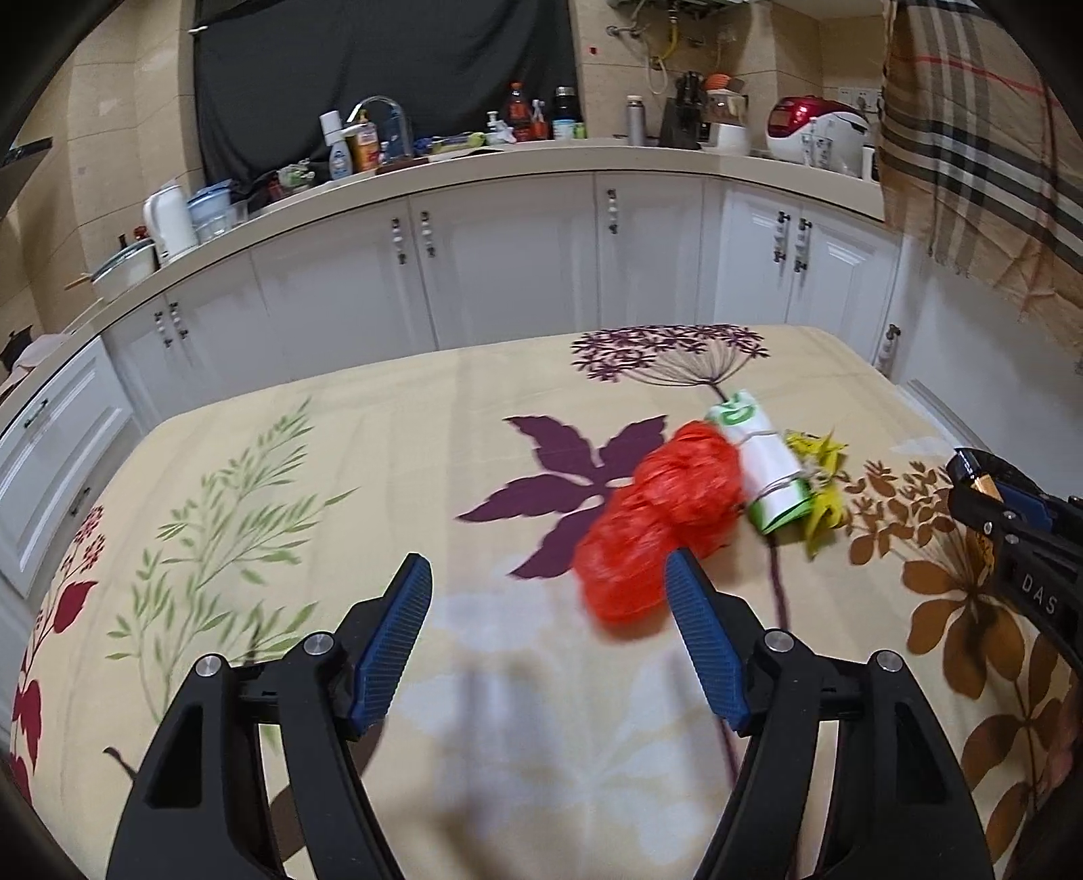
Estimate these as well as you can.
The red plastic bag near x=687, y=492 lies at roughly 15.3 centimetres from the camera.
